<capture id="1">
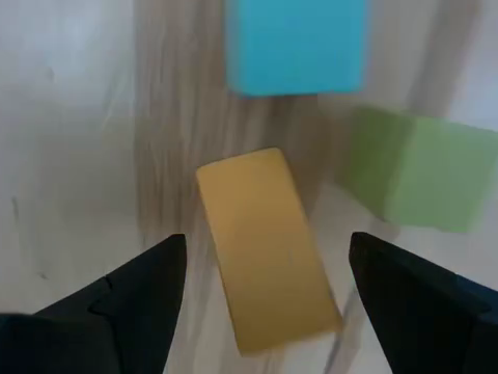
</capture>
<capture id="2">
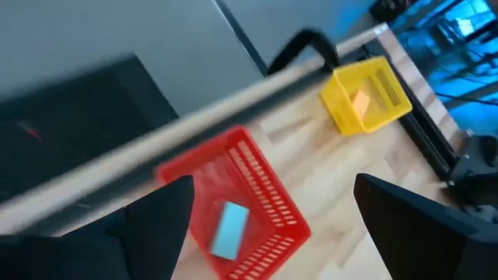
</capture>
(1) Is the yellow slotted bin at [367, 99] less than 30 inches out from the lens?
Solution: Yep.
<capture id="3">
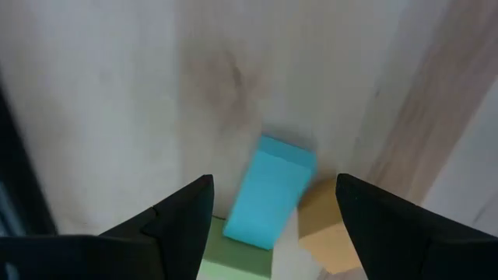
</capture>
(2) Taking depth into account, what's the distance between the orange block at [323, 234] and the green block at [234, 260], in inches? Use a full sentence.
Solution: Between the orange block at [323, 234] and the green block at [234, 260], the distance is 2.0 inches.
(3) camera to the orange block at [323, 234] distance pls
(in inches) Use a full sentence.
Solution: The camera depth at the orange block at [323, 234] is 4.4 inches.
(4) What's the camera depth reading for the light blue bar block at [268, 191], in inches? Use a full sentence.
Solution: From the viewpoint of this photo, the light blue bar block at [268, 191] is 4.8 inches away.
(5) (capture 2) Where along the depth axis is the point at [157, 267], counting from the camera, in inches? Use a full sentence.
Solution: Measured from the camera, the point at [157, 267] is 3.0 inches away.
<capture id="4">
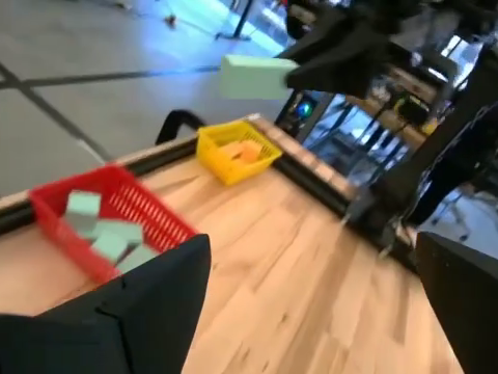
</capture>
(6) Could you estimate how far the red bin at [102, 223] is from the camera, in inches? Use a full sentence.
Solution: From the look of it, the red bin at [102, 223] is 16.6 inches from the camera.
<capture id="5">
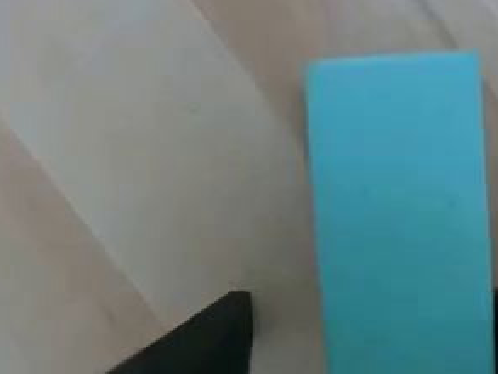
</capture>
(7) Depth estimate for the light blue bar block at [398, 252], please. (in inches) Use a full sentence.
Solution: The light blue bar block at [398, 252] sits 3.2 inches from the camera.
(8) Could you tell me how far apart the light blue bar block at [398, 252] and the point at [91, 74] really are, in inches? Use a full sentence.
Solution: Taking depth into account, the light blue bar block at [398, 252] and the point at [91, 74] are 2.6 inches apart.
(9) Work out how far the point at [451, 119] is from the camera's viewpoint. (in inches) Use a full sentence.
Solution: In camera coordinates, the point at [451, 119] has a depth of 3.1 inches.
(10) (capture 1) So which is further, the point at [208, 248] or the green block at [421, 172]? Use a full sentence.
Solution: Between the point at [208, 248] and the green block at [421, 172], the greater distance from the camera belongs to the point at [208, 248].
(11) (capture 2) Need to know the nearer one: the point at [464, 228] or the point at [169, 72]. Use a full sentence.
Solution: Between the point at [464, 228] and the point at [169, 72], the one that comes first in depth is the point at [464, 228].
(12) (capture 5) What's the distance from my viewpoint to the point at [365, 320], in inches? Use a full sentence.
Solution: The camera depth at the point at [365, 320] is 3.2 inches.
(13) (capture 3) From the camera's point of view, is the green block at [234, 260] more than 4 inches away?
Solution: Yep.
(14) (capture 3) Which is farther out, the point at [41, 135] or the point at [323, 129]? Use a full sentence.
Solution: Between the point at [323, 129] and the point at [41, 135], the one that lies farther from the camera is the point at [41, 135].
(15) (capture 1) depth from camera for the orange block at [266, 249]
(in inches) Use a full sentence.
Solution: The camera sees the orange block at [266, 249] at a depth of 3.7 inches.
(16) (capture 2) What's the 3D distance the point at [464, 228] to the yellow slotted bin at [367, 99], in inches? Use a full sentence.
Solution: The distance separating the point at [464, 228] and the yellow slotted bin at [367, 99] is roughly 17.2 inches.
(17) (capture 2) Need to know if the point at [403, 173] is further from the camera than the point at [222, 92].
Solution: Nope.
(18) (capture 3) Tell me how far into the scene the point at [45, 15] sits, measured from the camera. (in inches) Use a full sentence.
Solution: In camera coordinates, the point at [45, 15] has a depth of 4.4 inches.
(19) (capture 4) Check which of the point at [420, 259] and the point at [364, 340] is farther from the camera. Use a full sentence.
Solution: Ranking the point at [420, 259] and the point at [364, 340] by depth, the farther comes out as the point at [364, 340].
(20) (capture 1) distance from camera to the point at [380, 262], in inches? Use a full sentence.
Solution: The point at [380, 262] lies at roughly 3.5 inches from the camera.
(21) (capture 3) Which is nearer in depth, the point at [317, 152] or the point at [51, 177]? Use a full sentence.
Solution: Weighing the point at [317, 152] against the point at [51, 177] for camera distance, the nearer is the point at [317, 152].
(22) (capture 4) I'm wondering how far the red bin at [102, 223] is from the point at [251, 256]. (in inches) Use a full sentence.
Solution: A string stretched from the point at [251, 256] to the red bin at [102, 223] would measure 8.3 inches.
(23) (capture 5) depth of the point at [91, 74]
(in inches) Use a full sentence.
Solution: The point at [91, 74] lies at roughly 4.3 inches from the camera.
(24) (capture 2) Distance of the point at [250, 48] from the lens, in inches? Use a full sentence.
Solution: Seen from the camera, the point at [250, 48] lies at a depth of 61.6 inches.
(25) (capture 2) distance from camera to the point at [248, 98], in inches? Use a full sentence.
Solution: From the lens, the point at [248, 98] is about 14.8 inches away.
